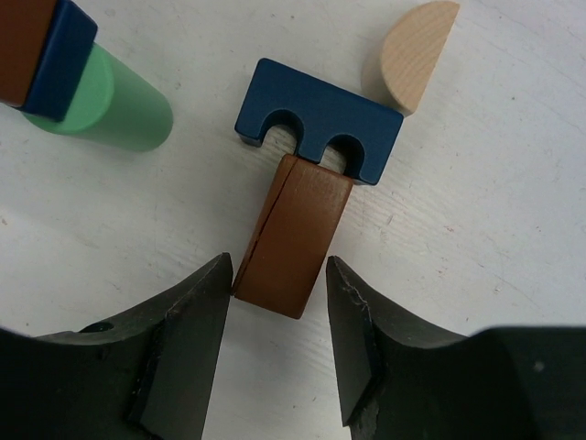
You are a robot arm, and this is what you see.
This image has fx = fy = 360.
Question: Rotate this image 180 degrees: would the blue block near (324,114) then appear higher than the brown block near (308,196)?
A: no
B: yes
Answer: A

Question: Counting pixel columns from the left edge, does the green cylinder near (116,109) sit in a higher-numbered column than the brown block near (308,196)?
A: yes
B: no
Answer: B

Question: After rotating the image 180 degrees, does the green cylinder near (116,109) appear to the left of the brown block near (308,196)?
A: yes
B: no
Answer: B

